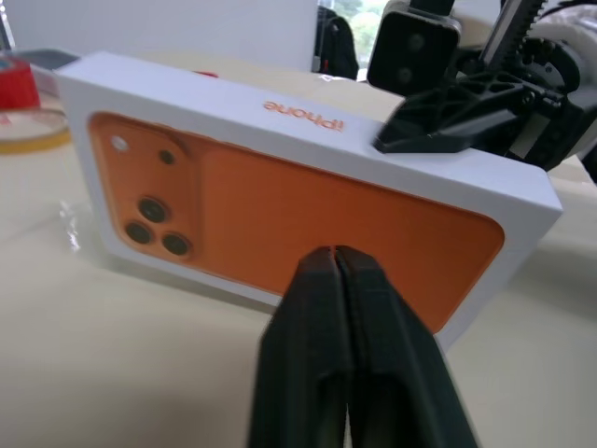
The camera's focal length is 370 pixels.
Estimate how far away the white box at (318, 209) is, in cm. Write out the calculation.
Actual span ≈ 17.3 cm
Endpoints: (77, 149), (522, 261)
Span in pixels = √((522 - 77)² + (261 - 149)²) = 459 px
Depth = focal length × actual span / span in pixels = 370 × 17.3 / 459 = 13.9 cm
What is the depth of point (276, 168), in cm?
12.8
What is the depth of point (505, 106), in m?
0.14
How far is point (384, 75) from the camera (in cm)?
20.0
